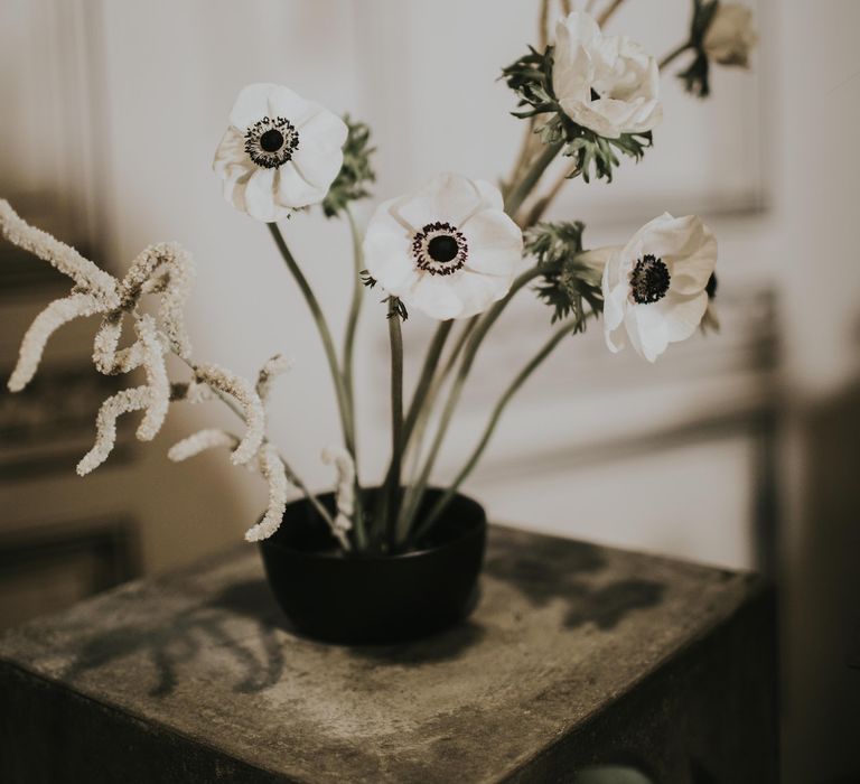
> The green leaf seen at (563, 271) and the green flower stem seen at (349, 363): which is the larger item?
green flower stem
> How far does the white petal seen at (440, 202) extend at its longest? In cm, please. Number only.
4
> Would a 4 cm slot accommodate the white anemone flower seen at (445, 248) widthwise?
no
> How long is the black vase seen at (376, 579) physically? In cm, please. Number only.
12
